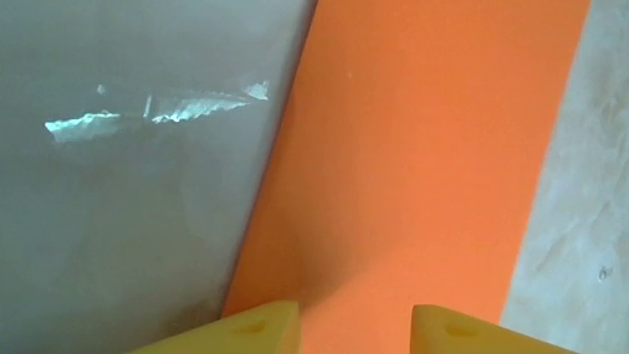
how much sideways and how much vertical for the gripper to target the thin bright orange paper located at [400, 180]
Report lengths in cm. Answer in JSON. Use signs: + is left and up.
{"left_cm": -1.0, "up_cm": 1.4}
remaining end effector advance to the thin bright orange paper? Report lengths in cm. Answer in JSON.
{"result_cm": 3.1}
